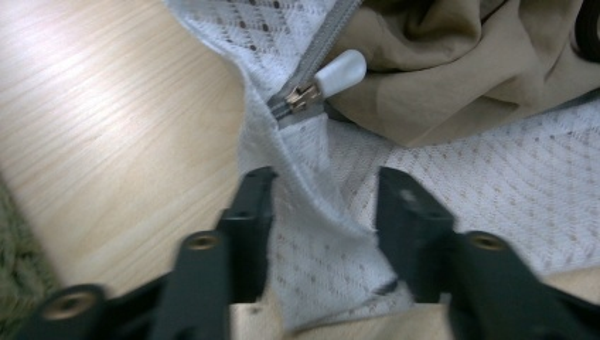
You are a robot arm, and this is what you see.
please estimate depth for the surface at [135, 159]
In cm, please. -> 14.4 cm, roughly.
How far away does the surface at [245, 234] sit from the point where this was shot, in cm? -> Roughly 7.1 cm.
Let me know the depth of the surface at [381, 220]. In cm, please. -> Approximately 9.1 cm.
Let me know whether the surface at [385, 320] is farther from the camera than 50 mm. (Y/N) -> Y
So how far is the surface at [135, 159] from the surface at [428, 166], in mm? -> Roughly 131 mm in a straight line.
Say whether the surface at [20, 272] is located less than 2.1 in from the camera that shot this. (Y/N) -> N
